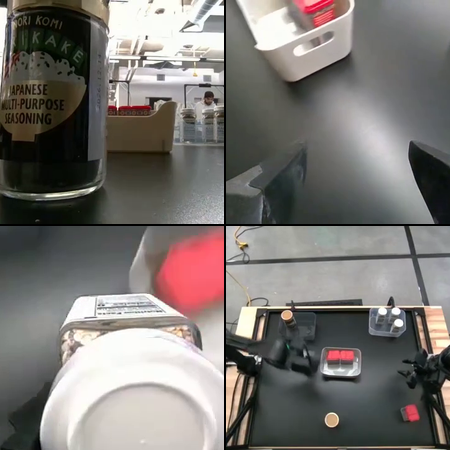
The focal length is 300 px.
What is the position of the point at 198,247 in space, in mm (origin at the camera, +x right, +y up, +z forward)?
(73, 76, 256)

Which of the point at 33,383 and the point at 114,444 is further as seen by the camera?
the point at 33,383

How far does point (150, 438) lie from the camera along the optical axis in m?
0.07

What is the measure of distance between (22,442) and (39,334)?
0.25 m

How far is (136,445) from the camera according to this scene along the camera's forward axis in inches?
2.63

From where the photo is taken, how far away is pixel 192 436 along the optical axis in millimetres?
67

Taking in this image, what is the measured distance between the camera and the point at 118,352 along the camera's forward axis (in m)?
0.07

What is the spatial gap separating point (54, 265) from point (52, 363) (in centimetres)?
10.3

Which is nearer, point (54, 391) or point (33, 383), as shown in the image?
point (54, 391)

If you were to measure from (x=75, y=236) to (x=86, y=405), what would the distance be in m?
0.28

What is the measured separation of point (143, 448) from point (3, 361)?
259 millimetres

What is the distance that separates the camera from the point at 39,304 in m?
0.31

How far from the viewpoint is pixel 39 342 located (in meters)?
0.30

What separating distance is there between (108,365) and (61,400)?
0.045ft

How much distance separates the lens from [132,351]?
6.7 centimetres

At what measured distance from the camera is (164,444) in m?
0.07

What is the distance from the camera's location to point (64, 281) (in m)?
0.31

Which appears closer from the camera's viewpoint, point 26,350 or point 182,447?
point 182,447

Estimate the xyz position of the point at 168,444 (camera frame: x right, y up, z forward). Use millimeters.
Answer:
(13, -24, 67)

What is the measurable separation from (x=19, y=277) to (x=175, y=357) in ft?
0.89

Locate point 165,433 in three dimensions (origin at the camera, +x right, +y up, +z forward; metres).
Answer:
(0.012, -0.022, 0.067)
